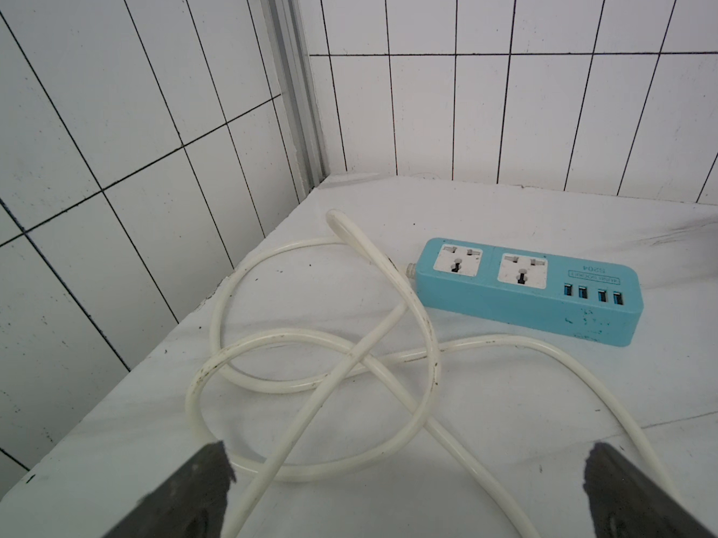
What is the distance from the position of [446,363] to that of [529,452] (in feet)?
0.225

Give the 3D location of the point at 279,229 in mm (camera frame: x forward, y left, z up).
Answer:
(400, 82, 41)

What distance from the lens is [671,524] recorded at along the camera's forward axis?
0.063 metres

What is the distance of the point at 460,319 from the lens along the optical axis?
267 millimetres

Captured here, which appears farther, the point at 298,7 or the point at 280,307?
the point at 298,7

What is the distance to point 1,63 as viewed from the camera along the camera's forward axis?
233 mm

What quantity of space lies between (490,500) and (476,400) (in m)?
0.052

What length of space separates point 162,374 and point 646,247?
0.405 m

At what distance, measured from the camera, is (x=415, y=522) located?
7.16 inches

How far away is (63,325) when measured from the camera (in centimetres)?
28.8

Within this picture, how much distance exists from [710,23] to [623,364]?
0.284 meters

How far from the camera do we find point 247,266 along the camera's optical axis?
1.138 feet

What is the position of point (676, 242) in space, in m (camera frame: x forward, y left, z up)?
(0.301, -0.290, 0.023)

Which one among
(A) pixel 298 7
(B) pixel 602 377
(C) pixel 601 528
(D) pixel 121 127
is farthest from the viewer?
(A) pixel 298 7

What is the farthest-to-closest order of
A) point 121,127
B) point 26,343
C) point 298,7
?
1. point 298,7
2. point 121,127
3. point 26,343

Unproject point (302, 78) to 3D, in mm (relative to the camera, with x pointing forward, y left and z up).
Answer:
(437, 65, 215)

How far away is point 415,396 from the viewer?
0.230 m

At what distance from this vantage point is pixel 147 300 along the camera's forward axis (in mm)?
344

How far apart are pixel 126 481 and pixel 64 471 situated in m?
0.041

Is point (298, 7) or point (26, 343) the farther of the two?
point (298, 7)

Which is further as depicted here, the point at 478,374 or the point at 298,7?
the point at 298,7

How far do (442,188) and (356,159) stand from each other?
0.127 m

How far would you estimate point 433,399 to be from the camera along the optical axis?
0.210 m
